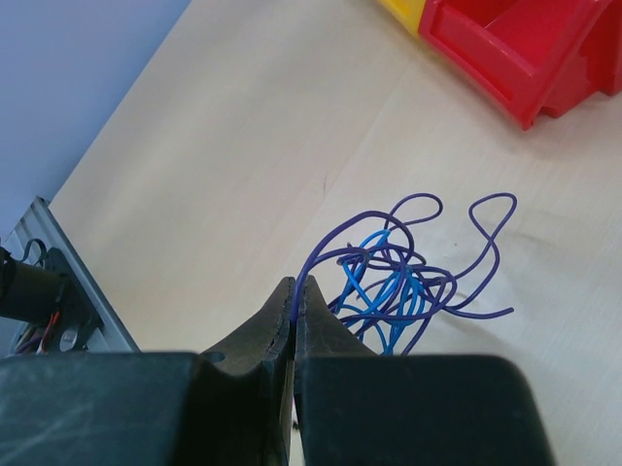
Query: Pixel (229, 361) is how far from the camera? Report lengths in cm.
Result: approx. 7.1 centimeters
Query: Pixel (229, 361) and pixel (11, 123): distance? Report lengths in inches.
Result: approx. 28.6 inches
